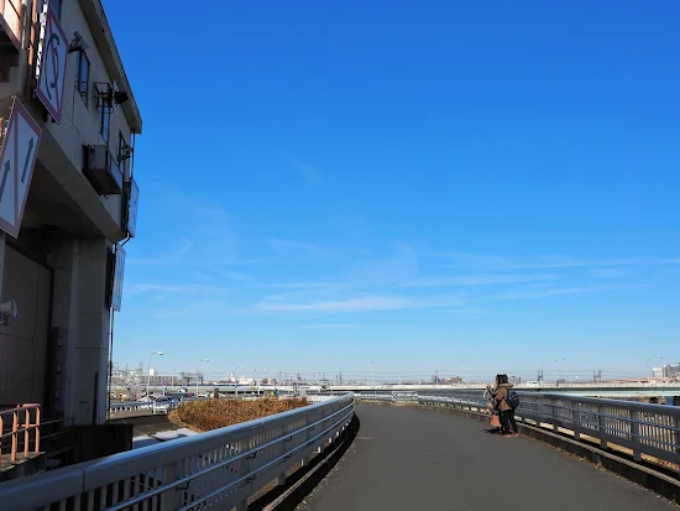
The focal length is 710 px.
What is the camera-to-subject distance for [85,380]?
2457 cm

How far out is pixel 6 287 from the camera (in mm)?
20016

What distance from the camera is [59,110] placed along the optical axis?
1646 centimetres

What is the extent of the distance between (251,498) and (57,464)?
45.9 feet

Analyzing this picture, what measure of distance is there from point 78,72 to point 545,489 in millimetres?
16060

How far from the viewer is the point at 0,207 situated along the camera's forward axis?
46.3 feet

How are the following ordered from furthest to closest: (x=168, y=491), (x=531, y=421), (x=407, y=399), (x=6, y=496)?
1. (x=407, y=399)
2. (x=531, y=421)
3. (x=168, y=491)
4. (x=6, y=496)

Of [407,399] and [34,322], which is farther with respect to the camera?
[407,399]

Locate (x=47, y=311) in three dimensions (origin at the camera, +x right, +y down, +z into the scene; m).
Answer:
(-9.78, 1.86, 23.61)

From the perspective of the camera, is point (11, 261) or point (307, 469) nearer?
point (307, 469)

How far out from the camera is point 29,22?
15100 millimetres

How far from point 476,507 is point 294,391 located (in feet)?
193

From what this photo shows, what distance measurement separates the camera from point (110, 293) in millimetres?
25920

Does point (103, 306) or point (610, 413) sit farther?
point (103, 306)

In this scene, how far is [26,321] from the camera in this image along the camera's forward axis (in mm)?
21781

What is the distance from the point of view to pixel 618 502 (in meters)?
9.53

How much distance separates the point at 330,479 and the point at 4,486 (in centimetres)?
925

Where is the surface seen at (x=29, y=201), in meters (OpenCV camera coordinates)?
(-9.02, -1.58, 20.49)

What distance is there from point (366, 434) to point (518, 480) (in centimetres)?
1104

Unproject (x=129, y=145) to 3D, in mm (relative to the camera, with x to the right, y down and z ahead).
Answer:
(-8226, -4291, 27661)

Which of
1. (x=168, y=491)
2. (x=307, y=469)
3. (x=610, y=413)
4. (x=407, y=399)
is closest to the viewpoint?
(x=168, y=491)

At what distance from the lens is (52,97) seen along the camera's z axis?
16.0 m

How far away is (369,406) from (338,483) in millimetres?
41341
